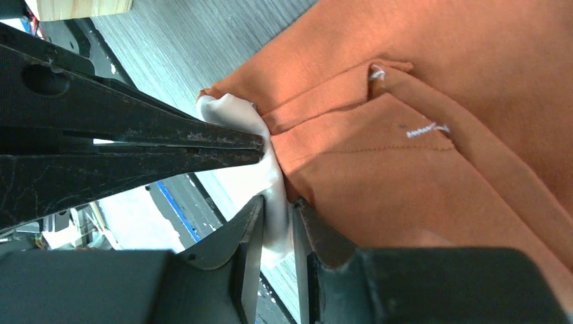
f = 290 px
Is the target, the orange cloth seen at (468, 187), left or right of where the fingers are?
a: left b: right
b: right
